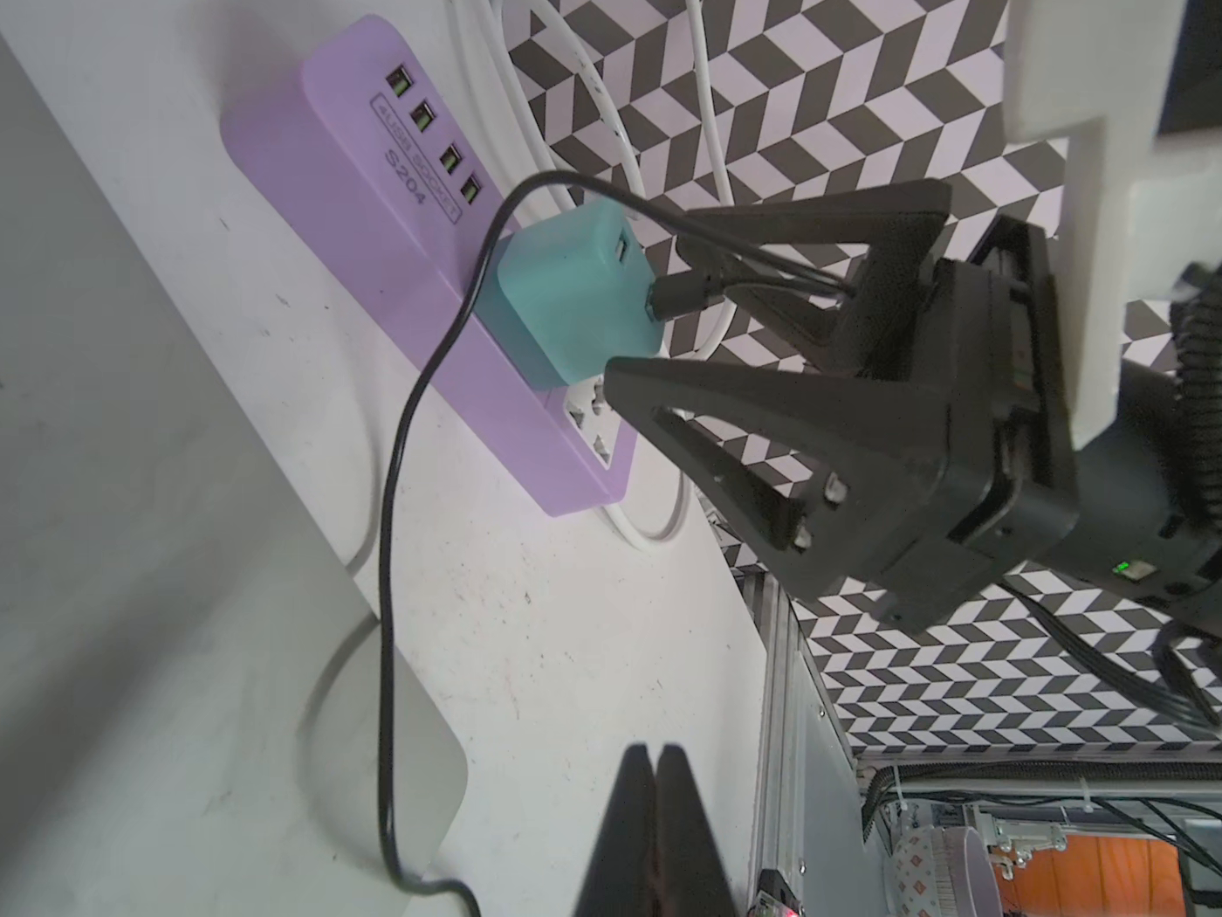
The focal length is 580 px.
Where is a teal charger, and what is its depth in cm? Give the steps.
Location: (562, 299)
Edge pixels: (490, 333), (649, 265)
Apparent size = sqrt((649 - 490)^2 + (333 - 265)^2) = 173 px
True size ≈ 5.5 cm
Distance = focal length * true size / apparent size = 580 * 5.5 / 173 = 18.4 cm
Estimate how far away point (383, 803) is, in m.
0.143
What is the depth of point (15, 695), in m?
0.092
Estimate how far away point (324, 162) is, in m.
0.157
